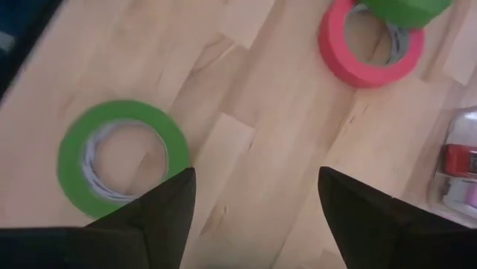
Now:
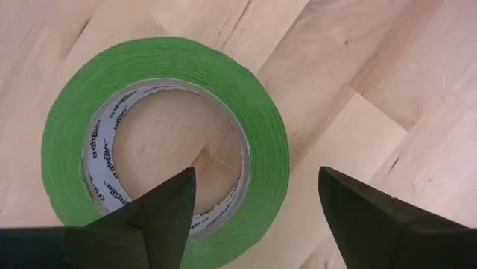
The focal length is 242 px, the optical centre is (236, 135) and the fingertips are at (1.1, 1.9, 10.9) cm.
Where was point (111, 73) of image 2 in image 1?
[92, 121]
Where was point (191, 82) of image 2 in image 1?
[135, 119]
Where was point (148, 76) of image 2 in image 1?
[111, 119]
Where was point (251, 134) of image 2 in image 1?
[169, 145]
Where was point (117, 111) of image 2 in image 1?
[96, 140]
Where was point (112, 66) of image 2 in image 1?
[92, 117]
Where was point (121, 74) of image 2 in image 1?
[97, 120]
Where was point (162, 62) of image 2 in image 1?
[119, 111]
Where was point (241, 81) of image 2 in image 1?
[160, 117]
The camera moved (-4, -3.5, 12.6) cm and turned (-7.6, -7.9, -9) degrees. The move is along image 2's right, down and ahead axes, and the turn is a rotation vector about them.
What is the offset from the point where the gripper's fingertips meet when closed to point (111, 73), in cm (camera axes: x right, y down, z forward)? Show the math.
In image 1: (92, 121)
Lens distortion: small, but the point shifts too little to triangulate reliably
Estimated depth ≈ 11.0 cm
Right of the camera = (x - centre x) × depth / focal length = (111 - 236) × 11.0 / 242 = -5.7 cm
Down from the camera = (y - centre y) × depth / focal length = (73 - 135) × 11.0 / 242 = -2.8 cm
Offset = (right, down, depth) - fingertips = (-5.7, -2.8, 11.0) - (1.1, 1.9, 10.9) = (-6.8, -4.7, 0.1) cm
Between the fingers? no
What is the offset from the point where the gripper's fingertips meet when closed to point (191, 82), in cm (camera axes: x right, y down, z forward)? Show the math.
In image 1: (135, 119)
Lens distortion: small, but the point shifts too little to triangulate reliably
Estimated depth ≈ 11.0 cm
Right of the camera = (x - centre x) × depth / focal length = (191 - 236) × 11.0 / 242 = -2.0 cm
Down from the camera = (y - centre y) × depth / focal length = (82 - 135) × 11.0 / 242 = -2.4 cm
Offset = (right, down, depth) - fingertips = (-2.0, -2.4, 11.0) - (1.1, 1.9, 10.9) = (-3.1, -4.3, 0.1) cm
Between the fingers? no
